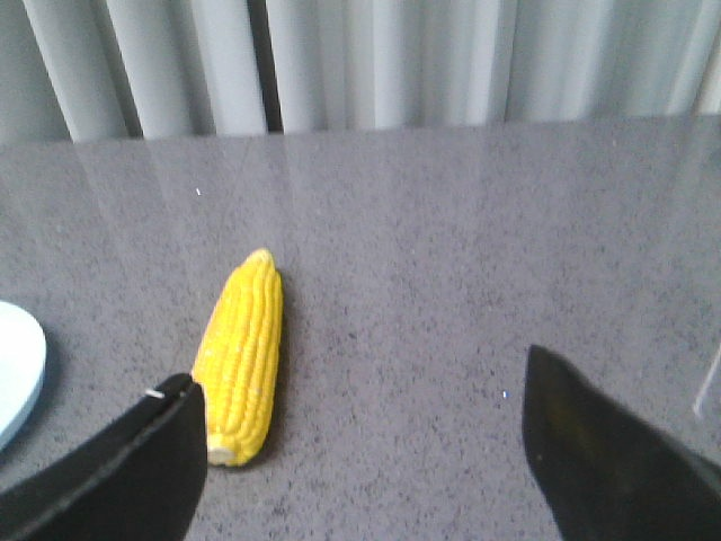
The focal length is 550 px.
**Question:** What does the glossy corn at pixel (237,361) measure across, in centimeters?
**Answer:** 4.7cm

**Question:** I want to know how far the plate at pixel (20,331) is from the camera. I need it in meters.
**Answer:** 0.394m

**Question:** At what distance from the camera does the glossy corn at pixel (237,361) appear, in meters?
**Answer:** 0.325m

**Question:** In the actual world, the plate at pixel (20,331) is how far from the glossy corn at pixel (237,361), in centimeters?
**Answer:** 18.0cm

